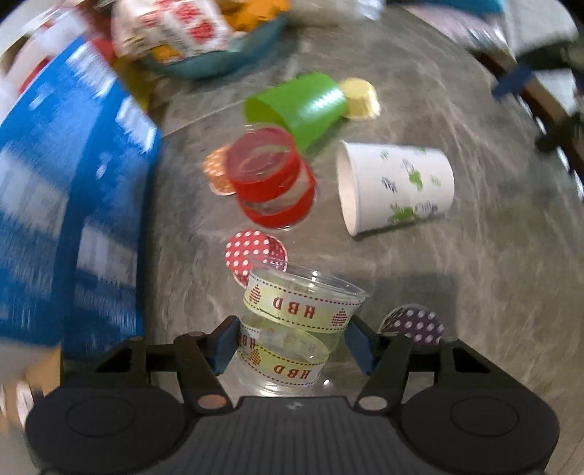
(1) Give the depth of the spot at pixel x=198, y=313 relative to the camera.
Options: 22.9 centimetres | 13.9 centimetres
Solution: 22.9 centimetres
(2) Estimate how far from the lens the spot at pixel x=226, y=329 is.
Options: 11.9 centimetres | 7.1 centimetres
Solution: 11.9 centimetres
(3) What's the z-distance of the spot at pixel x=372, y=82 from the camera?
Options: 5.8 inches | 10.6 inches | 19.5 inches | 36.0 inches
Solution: 10.6 inches
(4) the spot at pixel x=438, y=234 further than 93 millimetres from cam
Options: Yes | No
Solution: Yes
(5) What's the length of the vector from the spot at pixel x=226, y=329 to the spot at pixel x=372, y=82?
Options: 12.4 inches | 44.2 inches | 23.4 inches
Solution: 12.4 inches
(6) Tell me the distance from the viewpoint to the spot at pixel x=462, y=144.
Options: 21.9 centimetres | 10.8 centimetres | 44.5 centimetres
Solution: 21.9 centimetres
